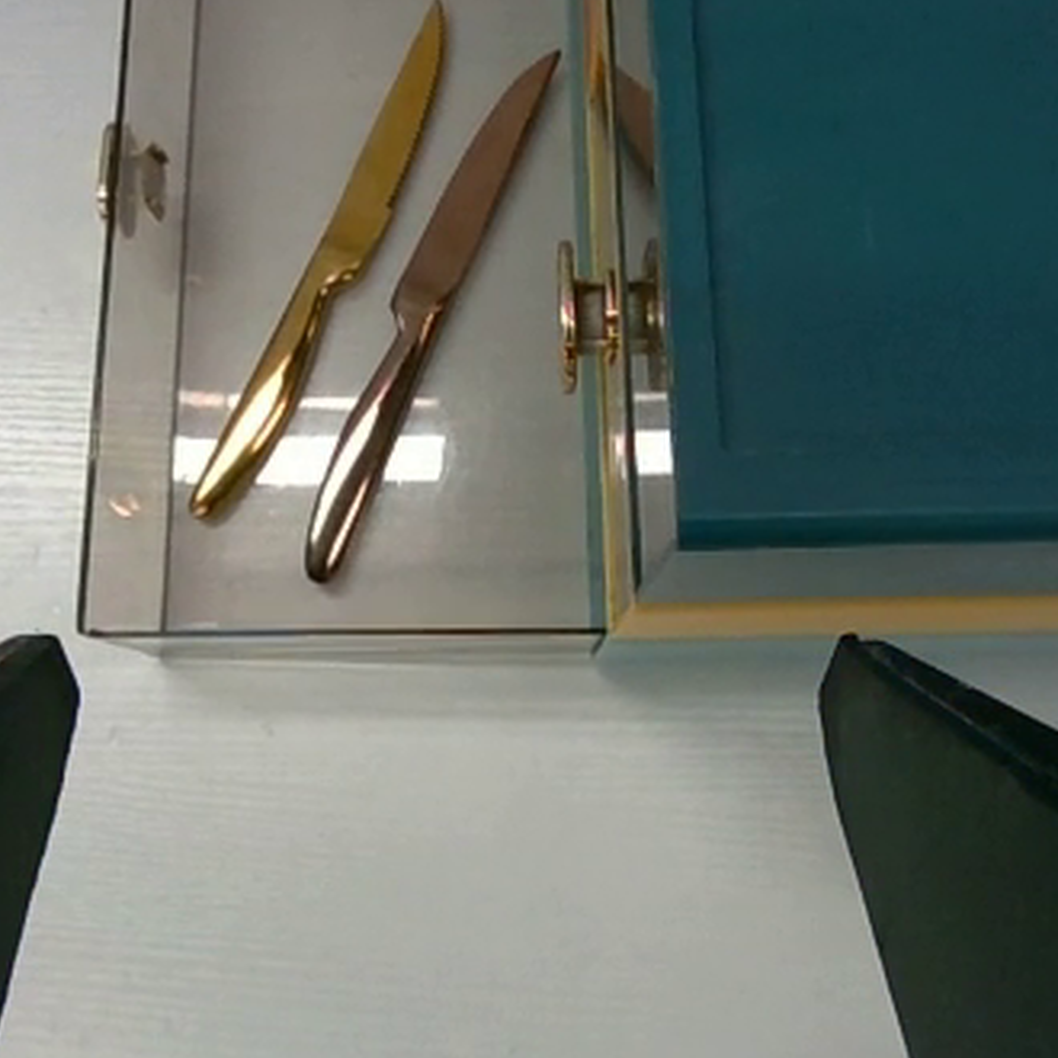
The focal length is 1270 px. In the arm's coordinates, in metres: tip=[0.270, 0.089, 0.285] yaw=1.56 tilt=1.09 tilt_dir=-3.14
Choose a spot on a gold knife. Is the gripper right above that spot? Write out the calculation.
Gold knife: at (360, 219)
Where the gripper would land: (485, 744)
Offset right in the picture ≈ -0.043 m
Offset up in the picture ≈ 0.190 m
Picture right, in the arm's axes = (cos(yaw), sin(yaw)) = (cos(1.56), sin(1.56)) = (0.011, 1.000)
Picture up, in the arm's axes = (-sin(yaw), cos(yaw)) = (-1.000, 0.011)
Move = offset right × picture right + offset up × picture up = -0.043 × (0.011, 1.000) + 0.190 × (-1.000, 0.011) = (-0.190, -0.041) m
Target = tip + move = (0.270, 0.089) + (-0.190, -0.041) = (0.080, 0.048) m
Distance to move = √((-0.190)² + (-0.041)²) = 0.194 m
Lined up (within 0.02 m)? 0.194 ≥ 0.02, so no
